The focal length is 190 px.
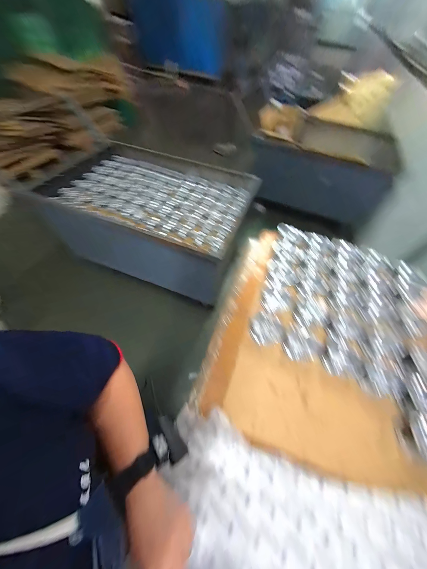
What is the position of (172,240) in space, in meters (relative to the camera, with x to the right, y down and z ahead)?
(-0.224, -0.241, 1.071)

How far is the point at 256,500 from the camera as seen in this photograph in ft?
1.13

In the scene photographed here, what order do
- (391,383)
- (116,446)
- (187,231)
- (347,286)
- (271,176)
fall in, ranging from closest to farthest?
1. (116,446)
2. (391,383)
3. (347,286)
4. (187,231)
5. (271,176)

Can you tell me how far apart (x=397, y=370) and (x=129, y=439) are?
591 millimetres

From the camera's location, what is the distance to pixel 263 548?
1.042ft

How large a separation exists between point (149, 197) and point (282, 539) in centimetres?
142.7

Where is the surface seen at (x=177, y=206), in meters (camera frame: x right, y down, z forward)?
(-0.226, -0.489, 1.216)

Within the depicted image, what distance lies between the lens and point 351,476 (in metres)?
0.38

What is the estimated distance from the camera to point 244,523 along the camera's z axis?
0.33m

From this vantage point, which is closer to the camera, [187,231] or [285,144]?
[187,231]

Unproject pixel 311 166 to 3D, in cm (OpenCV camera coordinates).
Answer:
(91.0, -110.0, 180.9)

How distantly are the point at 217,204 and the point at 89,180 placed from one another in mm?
842

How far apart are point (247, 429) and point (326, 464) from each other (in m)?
0.16

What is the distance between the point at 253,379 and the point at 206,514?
0.24m

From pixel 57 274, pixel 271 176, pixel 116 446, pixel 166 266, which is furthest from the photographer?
pixel 271 176

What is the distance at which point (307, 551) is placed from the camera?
32.4cm

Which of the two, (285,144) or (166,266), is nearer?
(166,266)

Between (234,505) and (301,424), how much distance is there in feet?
0.64

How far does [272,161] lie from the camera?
6.271 ft

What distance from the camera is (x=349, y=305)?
558 mm

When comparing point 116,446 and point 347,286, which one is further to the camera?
point 347,286

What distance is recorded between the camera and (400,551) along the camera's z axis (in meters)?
0.33

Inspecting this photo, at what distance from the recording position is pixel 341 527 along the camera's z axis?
342 millimetres
